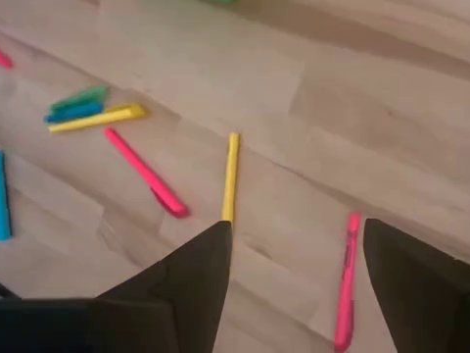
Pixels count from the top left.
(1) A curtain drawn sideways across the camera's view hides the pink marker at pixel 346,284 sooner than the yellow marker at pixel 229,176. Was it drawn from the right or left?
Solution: right
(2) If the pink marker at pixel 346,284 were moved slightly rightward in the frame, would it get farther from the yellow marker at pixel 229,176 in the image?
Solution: yes
